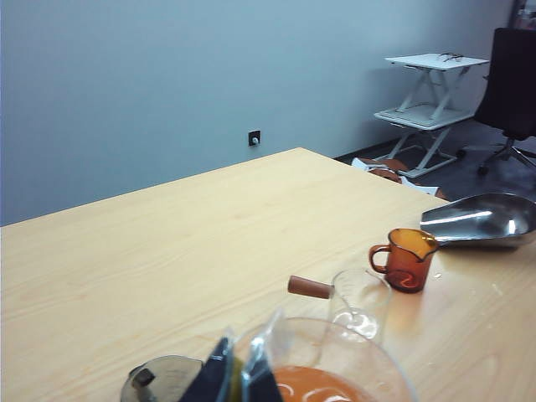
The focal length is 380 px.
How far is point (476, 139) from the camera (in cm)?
341.1
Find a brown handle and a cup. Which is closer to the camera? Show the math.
Brown handle: at (302, 286), depth ≈ 40.5 cm
Cup: at (412, 247), depth ≈ 45.7 cm
Comparison: 40.5 < 45.7
Closer to the camera: brown handle
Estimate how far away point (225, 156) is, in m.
2.17
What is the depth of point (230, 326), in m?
0.41
